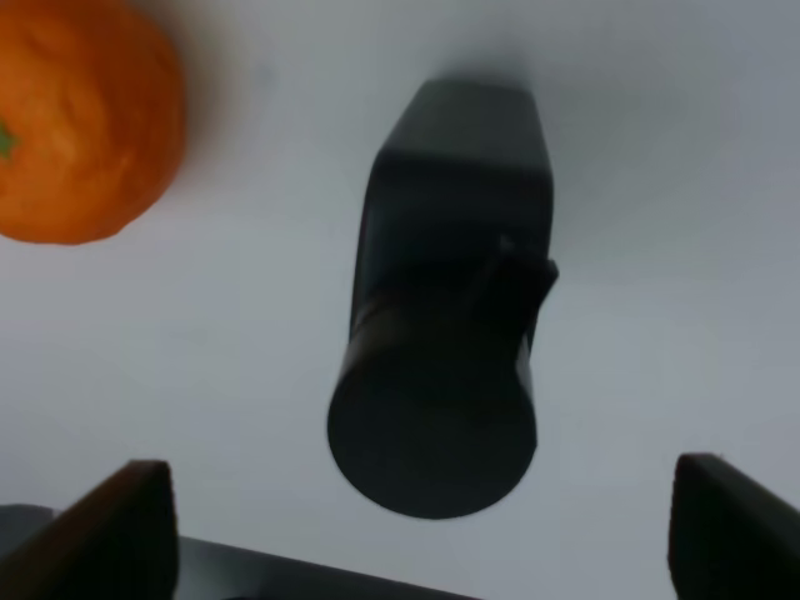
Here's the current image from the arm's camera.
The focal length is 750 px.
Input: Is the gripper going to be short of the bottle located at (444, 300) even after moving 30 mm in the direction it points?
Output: no
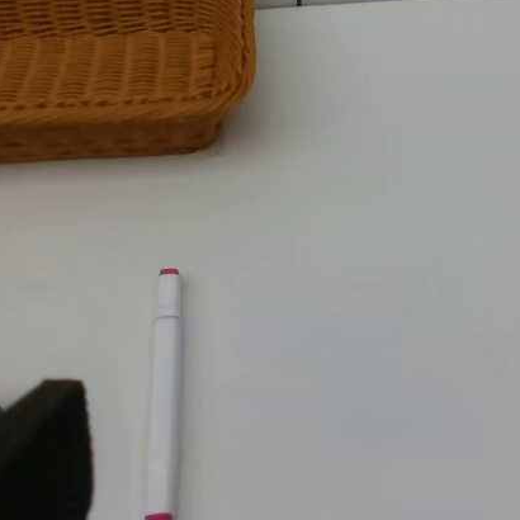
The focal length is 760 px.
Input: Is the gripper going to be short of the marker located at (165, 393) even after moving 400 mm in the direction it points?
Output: no
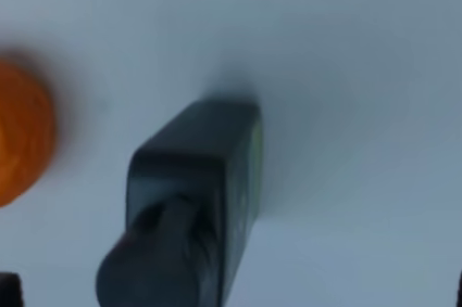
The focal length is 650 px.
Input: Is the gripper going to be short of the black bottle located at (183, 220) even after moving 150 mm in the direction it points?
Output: no
